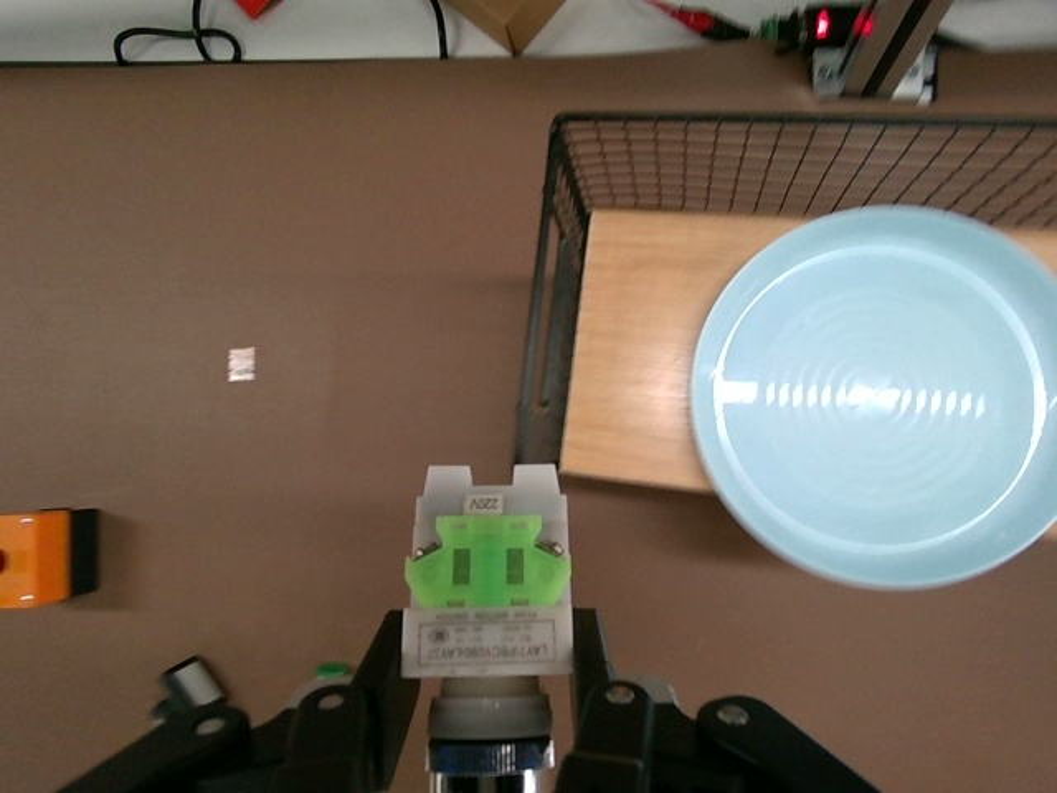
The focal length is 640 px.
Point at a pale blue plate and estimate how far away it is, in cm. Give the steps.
Pixel: (876, 375)
Edge pixels: (873, 208), (873, 585)
Span in the image = 585 - 208 = 377 px
Physical span ~ 18.2 cm
Distance = focal length * physical span / span in the image = 640 * 18.2 / 377 = 30.9 cm
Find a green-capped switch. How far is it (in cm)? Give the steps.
Pixel: (489, 562)
Edge pixels: (407, 561), (570, 561)
Span in the image = 570 - 407 = 163 px
Physical span ~ 3.6 cm
Distance = focal length * physical span / span in the image = 640 * 3.6 / 163 = 14.1 cm
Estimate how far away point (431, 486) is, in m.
0.158
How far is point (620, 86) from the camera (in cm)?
52.8
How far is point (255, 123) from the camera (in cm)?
59.1
